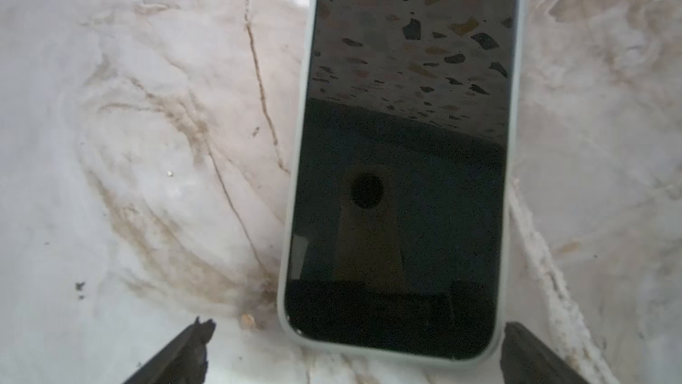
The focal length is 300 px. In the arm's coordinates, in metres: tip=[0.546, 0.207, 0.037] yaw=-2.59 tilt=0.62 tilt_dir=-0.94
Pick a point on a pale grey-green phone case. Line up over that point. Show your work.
Pale grey-green phone case: pixel (299, 179)
Spot straight below the gripper: (353, 334)
Offset right in the picture ≈ -0.018 m
Offset up in the picture ≈ 0.047 m
Picture right, in the arm's axes = (cos(yaw), sin(yaw)) = (cos(-2.59), sin(-2.59)) = (-0.852, -0.524)
Picture up, in the arm's axes = (-sin(yaw), cos(yaw)) = (0.524, -0.852)
Move = offset right × picture right + offset up × picture up = -0.018 × (-0.852, -0.524) + 0.047 × (0.524, -0.852) = (0.040, -0.031) m
Goal = tip + move = (0.546, 0.207) + (0.040, -0.031) = (0.586, 0.176) m
Distance to move = √(0.040² + (-0.031)²) = 0.051 m
Lined up to begin with (within 0.02 m)? 0.051 ≥ 0.02, so no
